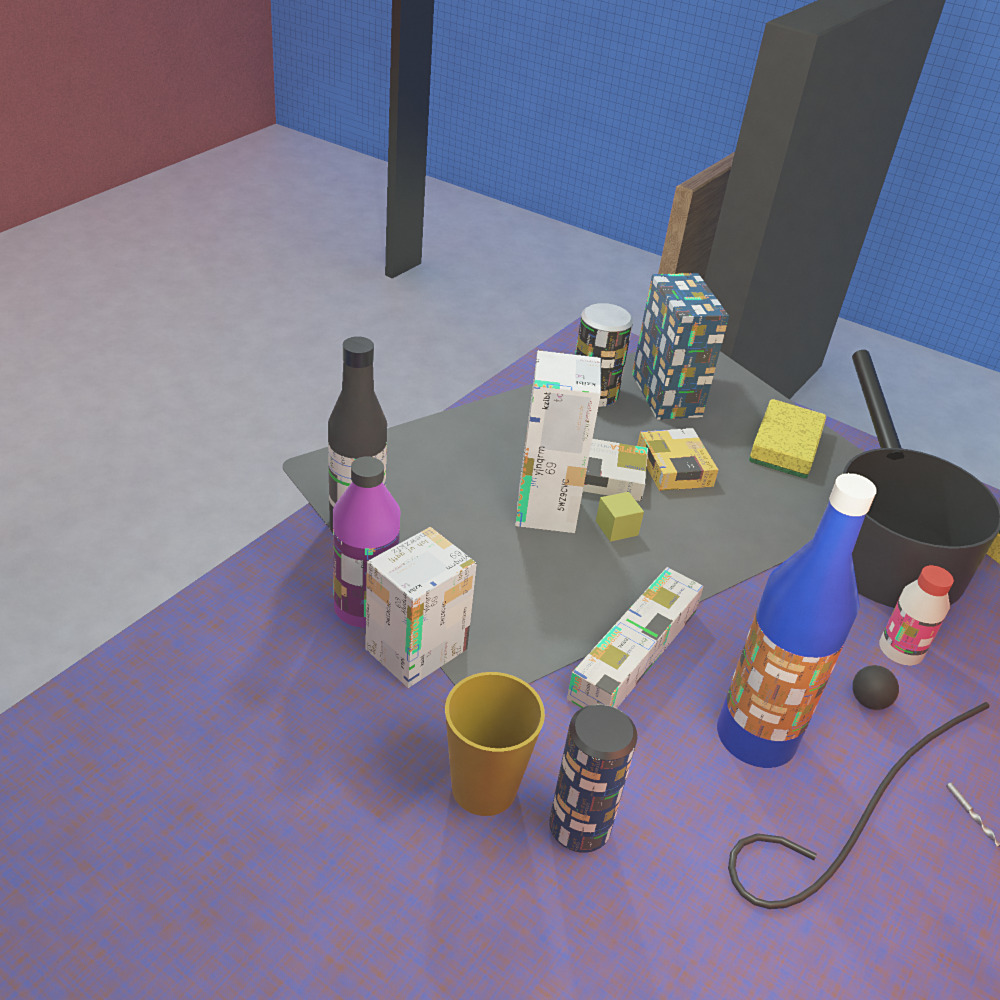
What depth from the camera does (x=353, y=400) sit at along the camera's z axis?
40.68 inches

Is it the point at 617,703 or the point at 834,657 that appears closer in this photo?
the point at 834,657

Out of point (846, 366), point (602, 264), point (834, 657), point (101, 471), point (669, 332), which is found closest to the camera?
point (834, 657)

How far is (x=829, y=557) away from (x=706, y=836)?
10.48 inches

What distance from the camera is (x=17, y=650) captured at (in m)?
2.153

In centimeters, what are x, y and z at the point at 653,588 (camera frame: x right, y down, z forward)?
(15.6, 9.0, 106.5)

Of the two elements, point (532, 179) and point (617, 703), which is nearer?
point (617, 703)

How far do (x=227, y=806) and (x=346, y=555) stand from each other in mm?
246

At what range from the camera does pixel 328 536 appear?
114.1 cm

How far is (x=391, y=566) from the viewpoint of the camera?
0.942 meters

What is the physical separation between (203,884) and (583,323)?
795 millimetres

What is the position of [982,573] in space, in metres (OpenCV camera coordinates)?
(0.549, 0.084, 1.195)

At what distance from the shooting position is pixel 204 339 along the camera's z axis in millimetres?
3113

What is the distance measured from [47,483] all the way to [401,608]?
191.8cm

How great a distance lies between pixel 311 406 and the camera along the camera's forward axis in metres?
2.903

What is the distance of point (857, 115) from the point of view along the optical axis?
7.989 feet

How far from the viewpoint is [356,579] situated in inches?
39.37
